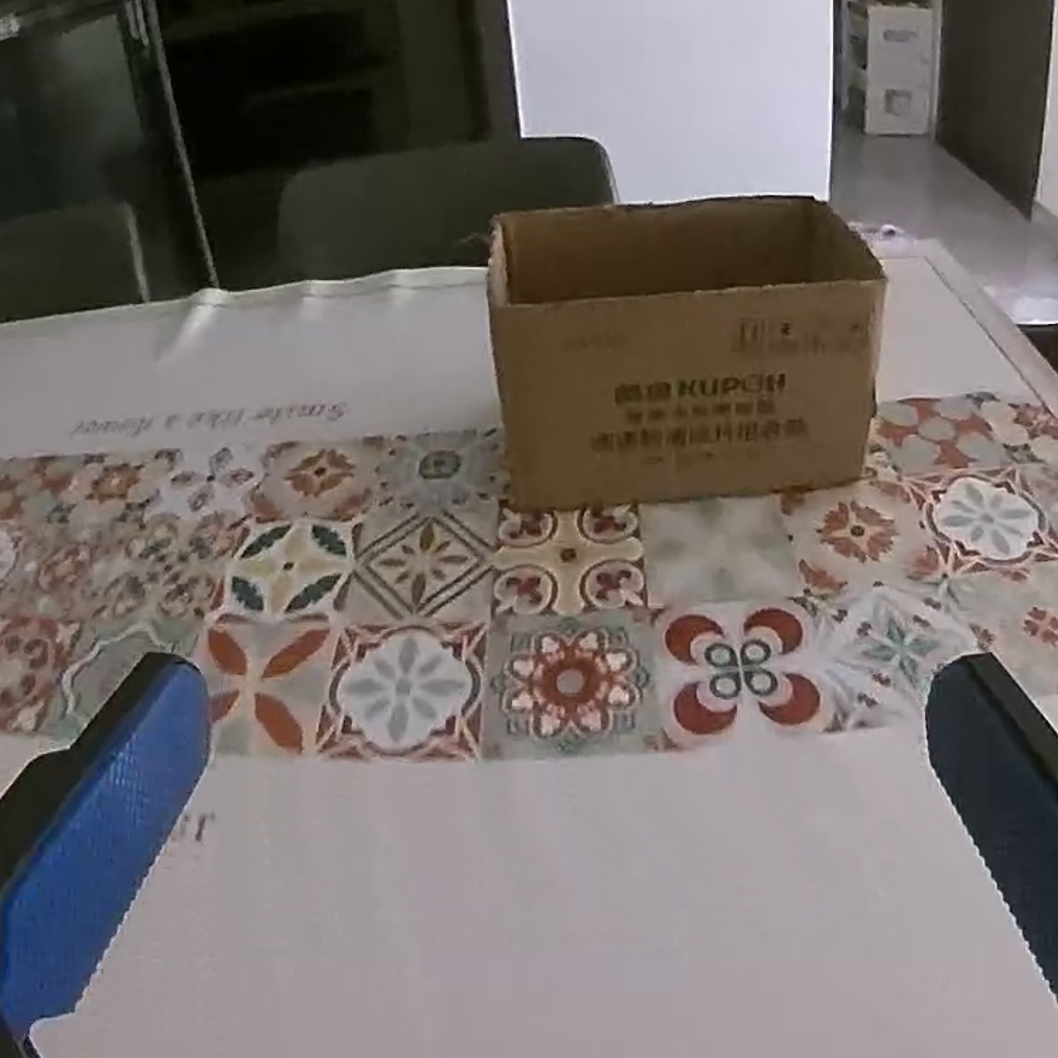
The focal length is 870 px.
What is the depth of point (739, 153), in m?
1.589
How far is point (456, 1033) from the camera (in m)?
0.288
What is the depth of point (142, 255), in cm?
92.0
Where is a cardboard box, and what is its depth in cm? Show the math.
Position in the image: (692, 350)
Edges: (496, 363), (878, 336)
Apparent size = √((878 - 496)² + (363 - 336)²) = 383 px
True size ≈ 22.5 cm
Depth = focal length × true size / apparent size = 870 × 22.5 / 383 = 51.1 cm
